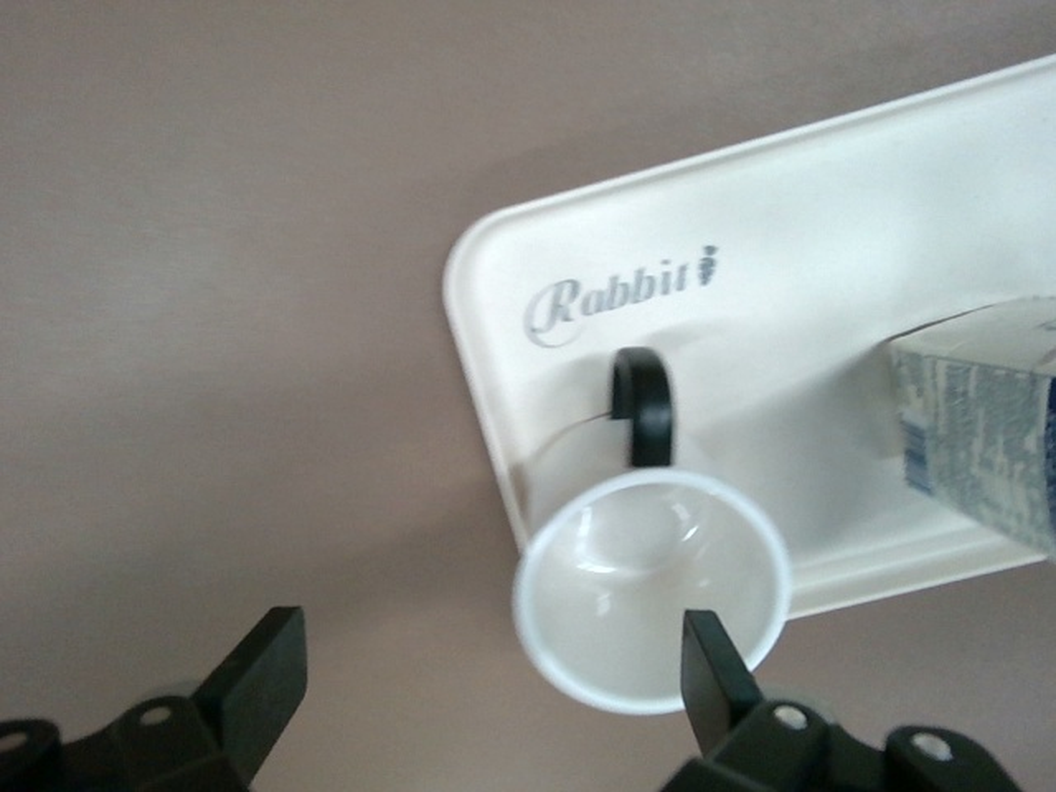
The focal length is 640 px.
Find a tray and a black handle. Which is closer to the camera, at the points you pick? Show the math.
Tray: at (768, 259), depth ≈ 27.4 cm
Black handle: at (639, 375), depth ≈ 22.2 cm
Compare the depths: 22.2 < 27.4
Closer: black handle
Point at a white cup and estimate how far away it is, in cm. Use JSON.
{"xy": [644, 540], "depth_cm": 30.8}
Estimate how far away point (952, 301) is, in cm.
27.9
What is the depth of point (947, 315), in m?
0.28
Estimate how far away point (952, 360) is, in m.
0.23
